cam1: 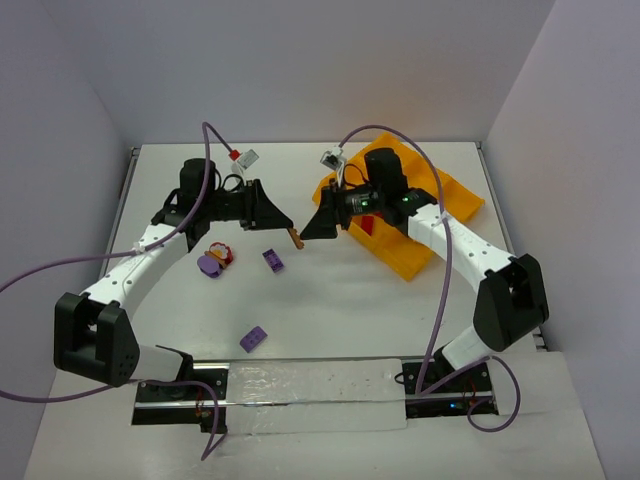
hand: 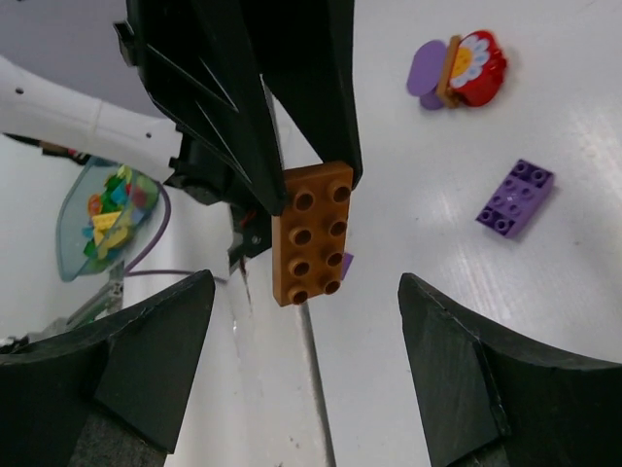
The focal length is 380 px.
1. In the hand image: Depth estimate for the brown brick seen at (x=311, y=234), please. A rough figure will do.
~0.15 m
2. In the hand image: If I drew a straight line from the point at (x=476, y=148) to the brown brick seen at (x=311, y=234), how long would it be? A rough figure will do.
~0.28 m
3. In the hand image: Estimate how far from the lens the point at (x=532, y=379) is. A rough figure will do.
~0.05 m
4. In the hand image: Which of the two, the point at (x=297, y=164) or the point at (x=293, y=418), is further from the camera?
The point at (x=297, y=164)
